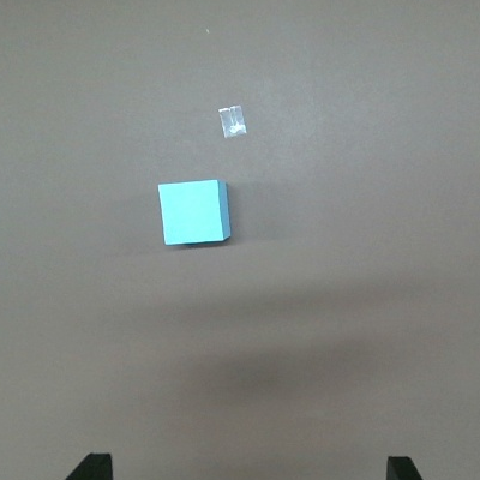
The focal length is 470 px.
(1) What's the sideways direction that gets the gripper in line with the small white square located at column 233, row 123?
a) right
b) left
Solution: b
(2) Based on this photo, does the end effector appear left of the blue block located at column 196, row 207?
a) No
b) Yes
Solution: a
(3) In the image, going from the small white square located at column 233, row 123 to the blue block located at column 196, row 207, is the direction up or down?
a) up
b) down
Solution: b
